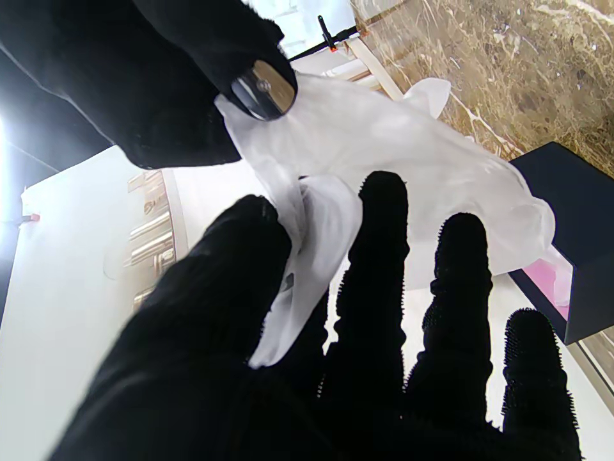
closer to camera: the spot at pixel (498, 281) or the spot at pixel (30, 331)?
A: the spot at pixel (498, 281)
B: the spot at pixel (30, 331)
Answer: A
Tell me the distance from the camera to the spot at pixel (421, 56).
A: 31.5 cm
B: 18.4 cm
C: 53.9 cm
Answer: C
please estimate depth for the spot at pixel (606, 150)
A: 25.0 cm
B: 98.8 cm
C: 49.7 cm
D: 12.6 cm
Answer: A
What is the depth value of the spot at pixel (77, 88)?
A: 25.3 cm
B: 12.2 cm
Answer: B
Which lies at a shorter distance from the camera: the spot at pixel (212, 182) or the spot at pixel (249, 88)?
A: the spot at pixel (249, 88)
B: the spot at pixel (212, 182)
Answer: A
